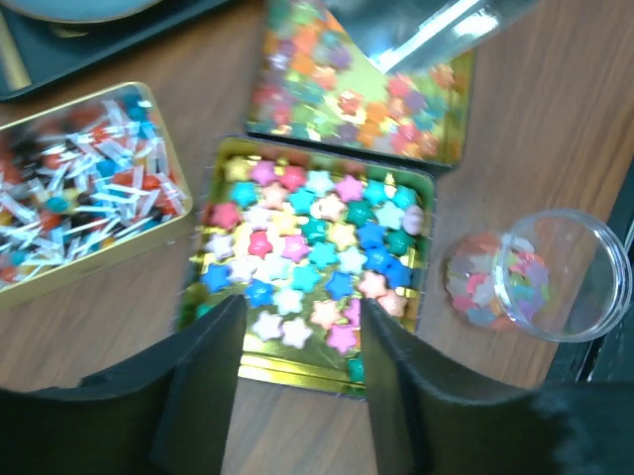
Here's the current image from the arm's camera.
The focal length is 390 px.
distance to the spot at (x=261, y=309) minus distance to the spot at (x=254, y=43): -4.7 cm
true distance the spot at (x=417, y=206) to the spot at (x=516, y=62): 18.7 cm
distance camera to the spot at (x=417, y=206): 31.8 cm
